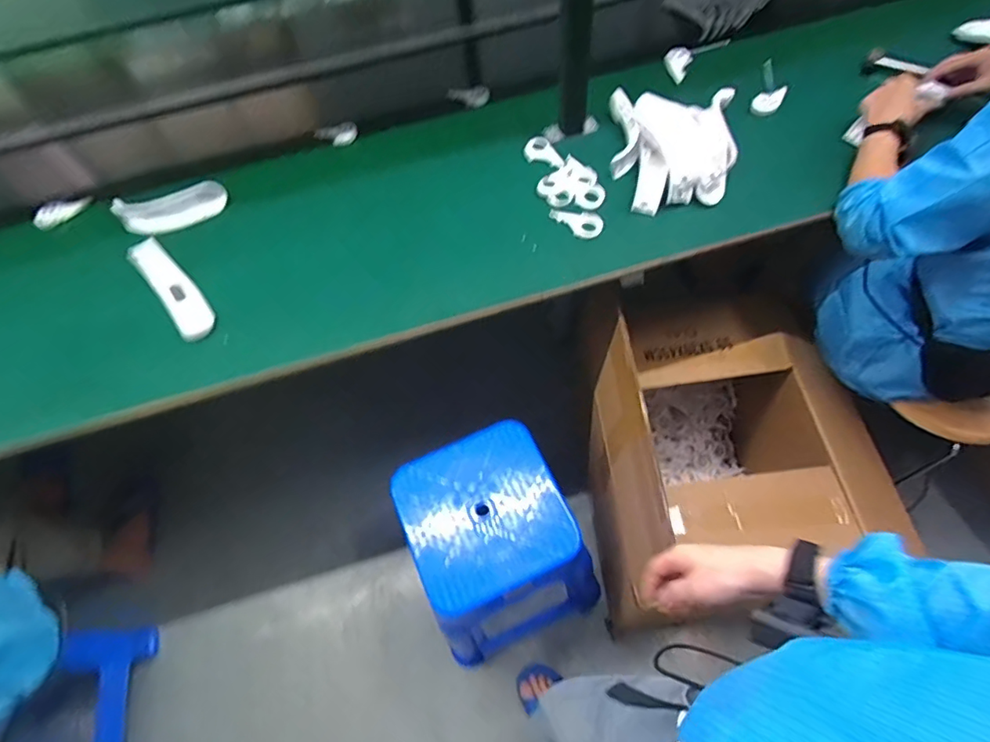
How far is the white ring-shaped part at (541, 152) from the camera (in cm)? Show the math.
Edges: (523, 150), (564, 161)
Actual span: about 8.2 cm
Span in pixels = sqrt((564 - 523)^2 + (161 - 150)^2) = 42 px
Focal length: about 530 px
Depth = focal length * actual span / span in pixels = 530 * 8.2 / 42 = 103.5 cm
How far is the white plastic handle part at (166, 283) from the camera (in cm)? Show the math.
Edges: (142, 241), (206, 336)
Actual span: about 19.4 cm
Span in pixels = sqrt((206 - 142)^2 + (336 - 241)^2) = 115 px
Depth = focal length * actual span / span in pixels = 530 * 19.4 / 115 = 89.4 cm
